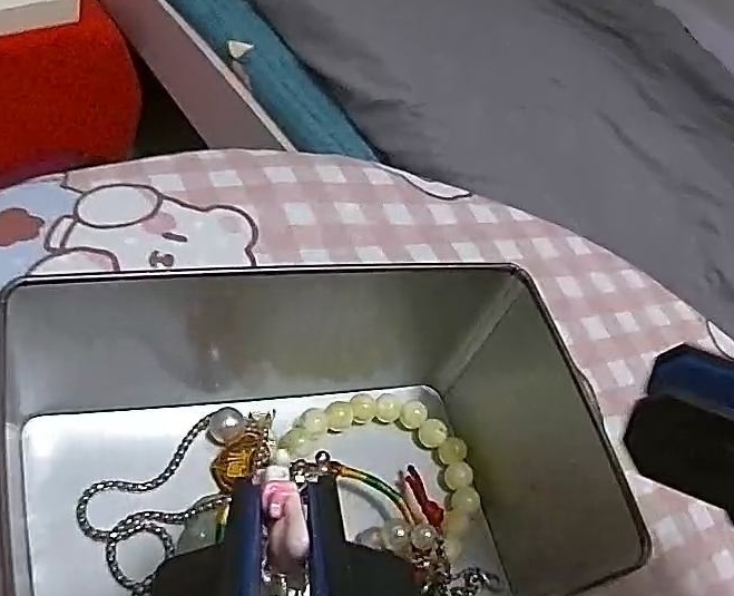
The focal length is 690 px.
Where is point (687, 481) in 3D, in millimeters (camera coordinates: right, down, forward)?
(58, 32, 110)

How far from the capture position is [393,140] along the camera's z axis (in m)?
0.772

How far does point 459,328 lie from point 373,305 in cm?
3.5

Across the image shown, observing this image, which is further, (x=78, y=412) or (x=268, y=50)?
(x=268, y=50)

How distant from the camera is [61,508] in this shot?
6.82 inches

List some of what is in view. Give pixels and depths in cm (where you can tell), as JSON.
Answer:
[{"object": "small pink charm", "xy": [284, 519]}, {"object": "silver tin", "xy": [45, 352], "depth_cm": 16.2}]

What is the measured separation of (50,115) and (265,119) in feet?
1.326

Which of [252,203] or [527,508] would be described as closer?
[527,508]

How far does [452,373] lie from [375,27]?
0.727 metres

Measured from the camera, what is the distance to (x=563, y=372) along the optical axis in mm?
182

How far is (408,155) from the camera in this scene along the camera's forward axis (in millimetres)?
761

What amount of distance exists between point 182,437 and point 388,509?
0.067 metres

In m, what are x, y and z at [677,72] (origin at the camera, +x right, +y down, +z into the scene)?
(0.563, -0.400, 1.100)

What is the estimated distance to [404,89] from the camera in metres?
0.789

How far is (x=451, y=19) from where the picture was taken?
0.925 meters

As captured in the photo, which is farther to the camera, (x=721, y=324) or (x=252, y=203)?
(x=721, y=324)

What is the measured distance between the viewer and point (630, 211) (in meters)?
0.774

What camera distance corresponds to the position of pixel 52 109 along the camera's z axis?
38.48 inches
